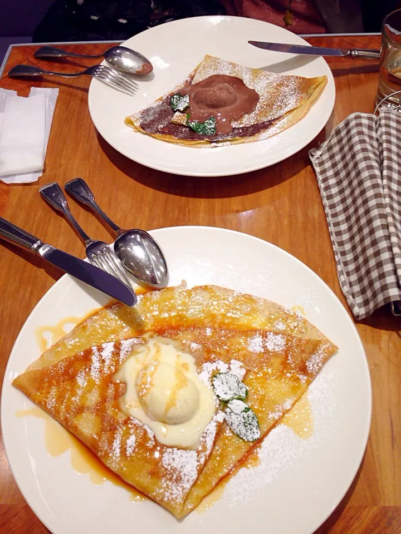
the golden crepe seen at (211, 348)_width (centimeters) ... 23.2
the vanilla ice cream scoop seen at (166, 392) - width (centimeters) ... 6.2
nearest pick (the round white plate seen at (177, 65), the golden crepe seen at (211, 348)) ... golden crepe
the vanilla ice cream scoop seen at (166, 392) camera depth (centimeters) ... 44.2
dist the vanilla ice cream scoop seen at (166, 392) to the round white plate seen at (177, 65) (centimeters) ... 38.9
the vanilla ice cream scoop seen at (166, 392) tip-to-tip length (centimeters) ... 9.0
